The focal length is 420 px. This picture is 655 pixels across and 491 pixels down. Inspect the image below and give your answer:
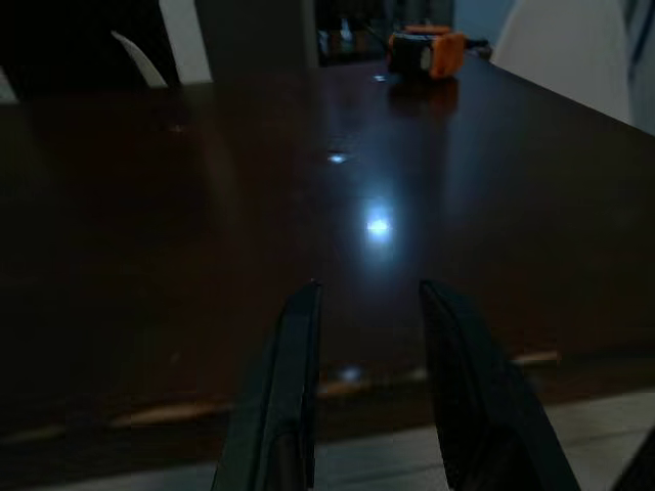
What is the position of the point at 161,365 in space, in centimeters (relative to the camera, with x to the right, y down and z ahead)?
(-7.6, 5.7, 19.5)

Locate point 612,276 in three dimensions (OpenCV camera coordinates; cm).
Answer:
(15.6, 1.8, 22.7)

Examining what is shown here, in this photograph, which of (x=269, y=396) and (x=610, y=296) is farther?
(x=610, y=296)

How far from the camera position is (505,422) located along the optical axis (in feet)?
0.222

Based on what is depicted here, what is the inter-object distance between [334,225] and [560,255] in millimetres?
139

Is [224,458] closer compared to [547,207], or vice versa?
[224,458]

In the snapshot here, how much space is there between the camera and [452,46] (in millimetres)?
576

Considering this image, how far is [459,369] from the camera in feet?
0.259

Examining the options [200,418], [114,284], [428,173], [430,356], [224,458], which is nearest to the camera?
[224,458]

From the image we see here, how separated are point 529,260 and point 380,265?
86 millimetres

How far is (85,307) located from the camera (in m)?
0.233

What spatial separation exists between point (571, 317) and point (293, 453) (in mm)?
187

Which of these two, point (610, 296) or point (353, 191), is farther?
point (353, 191)

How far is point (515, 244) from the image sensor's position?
25.4cm

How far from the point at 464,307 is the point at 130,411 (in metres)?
0.153

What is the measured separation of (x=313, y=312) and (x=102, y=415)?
0.139 meters

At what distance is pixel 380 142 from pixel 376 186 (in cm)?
9.6

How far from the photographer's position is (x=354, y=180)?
34.1 cm

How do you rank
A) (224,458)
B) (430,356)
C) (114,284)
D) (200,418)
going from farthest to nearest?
(114,284), (200,418), (430,356), (224,458)

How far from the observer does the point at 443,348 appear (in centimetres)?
8.9

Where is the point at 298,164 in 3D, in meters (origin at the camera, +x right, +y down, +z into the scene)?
(-0.024, -0.071, 0.376)

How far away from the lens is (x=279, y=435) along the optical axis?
0.216 ft

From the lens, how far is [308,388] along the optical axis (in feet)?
0.240
